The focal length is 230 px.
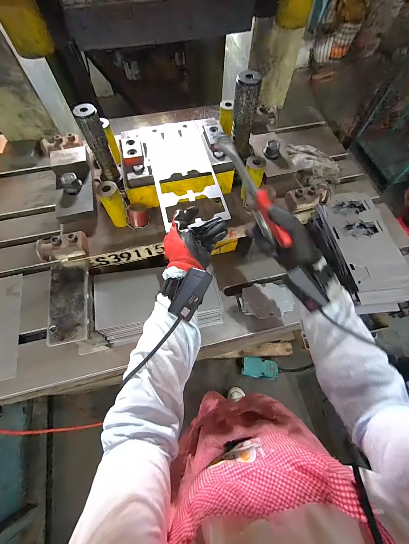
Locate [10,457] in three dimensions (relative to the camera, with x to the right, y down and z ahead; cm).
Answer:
(-82.7, 79.3, 99.8)

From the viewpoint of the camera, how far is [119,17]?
270 mm

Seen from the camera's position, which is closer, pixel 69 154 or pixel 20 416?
pixel 69 154

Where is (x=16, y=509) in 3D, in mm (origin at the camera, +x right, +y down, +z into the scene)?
(-790, 999, 979)

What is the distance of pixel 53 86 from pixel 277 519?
4.217 feet

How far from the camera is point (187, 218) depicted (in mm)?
448

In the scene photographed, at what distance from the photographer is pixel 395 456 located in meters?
0.232

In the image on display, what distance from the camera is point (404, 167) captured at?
198.2 centimetres

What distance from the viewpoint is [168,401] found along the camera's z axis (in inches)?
12.22

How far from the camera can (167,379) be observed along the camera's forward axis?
30.7cm

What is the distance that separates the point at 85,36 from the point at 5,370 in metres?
0.626

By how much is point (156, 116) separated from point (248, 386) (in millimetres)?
1560

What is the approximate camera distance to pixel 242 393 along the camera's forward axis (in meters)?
1.268

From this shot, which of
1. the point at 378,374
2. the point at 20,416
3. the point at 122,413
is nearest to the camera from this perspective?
the point at 122,413

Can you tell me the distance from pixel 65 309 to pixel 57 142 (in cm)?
45.4

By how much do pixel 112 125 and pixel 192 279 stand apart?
125.3cm

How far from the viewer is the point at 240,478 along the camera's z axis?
0.755 feet

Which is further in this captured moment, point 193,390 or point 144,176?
point 193,390

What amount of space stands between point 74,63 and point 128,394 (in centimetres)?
209.1

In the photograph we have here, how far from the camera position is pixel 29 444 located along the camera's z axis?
3.619 ft

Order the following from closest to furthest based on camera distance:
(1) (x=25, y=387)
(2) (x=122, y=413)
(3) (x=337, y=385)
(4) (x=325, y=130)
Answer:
(2) (x=122, y=413) < (3) (x=337, y=385) < (1) (x=25, y=387) < (4) (x=325, y=130)

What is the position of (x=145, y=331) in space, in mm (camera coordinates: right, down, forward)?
(-84, 84, 330)
